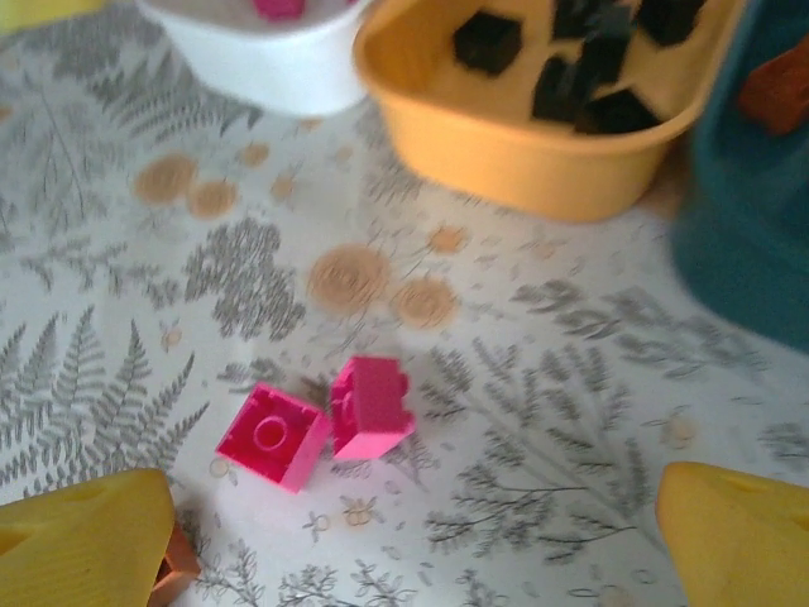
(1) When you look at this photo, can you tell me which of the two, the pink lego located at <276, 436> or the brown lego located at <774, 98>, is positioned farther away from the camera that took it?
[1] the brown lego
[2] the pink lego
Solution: [1]
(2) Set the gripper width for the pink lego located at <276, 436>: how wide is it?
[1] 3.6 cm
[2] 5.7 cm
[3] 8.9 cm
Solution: [1]
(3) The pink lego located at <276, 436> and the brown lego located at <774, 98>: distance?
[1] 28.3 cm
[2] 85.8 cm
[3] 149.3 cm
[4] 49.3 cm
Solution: [1]
